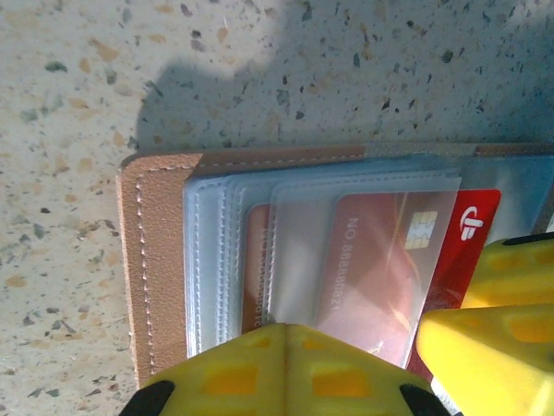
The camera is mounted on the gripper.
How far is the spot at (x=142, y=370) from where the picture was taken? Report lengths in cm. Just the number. 8.7
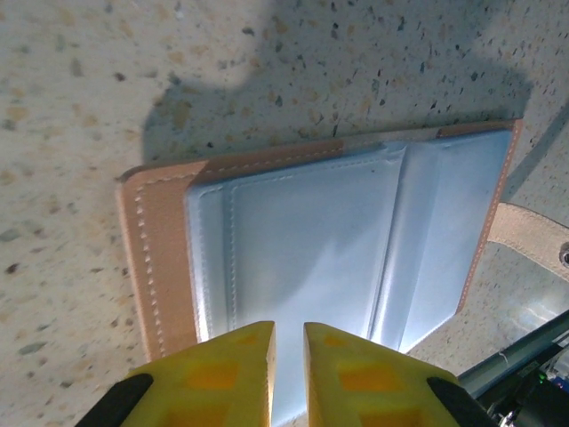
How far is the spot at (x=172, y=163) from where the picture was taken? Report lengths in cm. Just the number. 7.5
